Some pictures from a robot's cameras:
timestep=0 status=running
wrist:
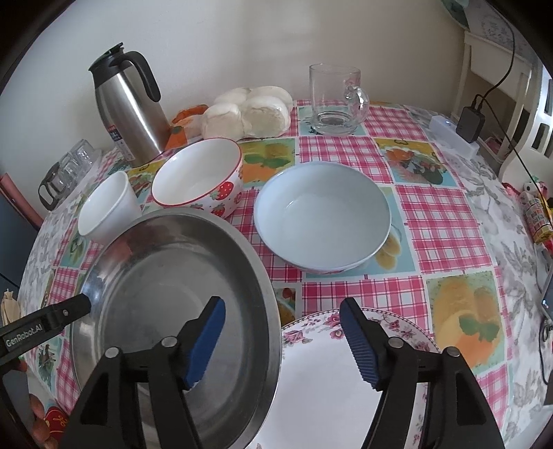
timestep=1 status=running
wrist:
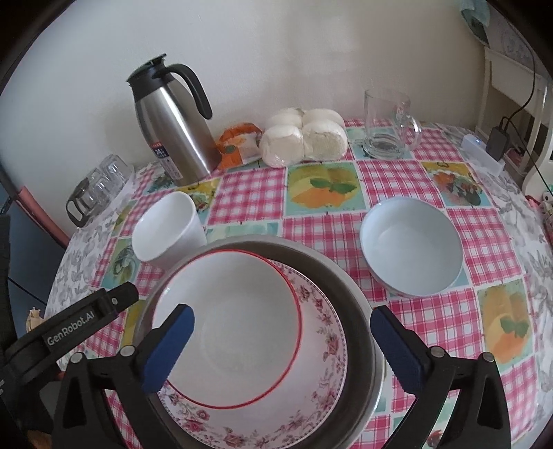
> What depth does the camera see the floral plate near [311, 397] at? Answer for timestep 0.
13.6 cm
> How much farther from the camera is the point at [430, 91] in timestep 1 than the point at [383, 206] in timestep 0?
16.9 cm
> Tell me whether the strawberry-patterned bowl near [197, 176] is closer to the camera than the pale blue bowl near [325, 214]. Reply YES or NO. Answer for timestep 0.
NO
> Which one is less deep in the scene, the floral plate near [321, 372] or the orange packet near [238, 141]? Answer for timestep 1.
The floral plate
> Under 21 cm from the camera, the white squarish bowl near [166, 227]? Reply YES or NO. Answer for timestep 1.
NO
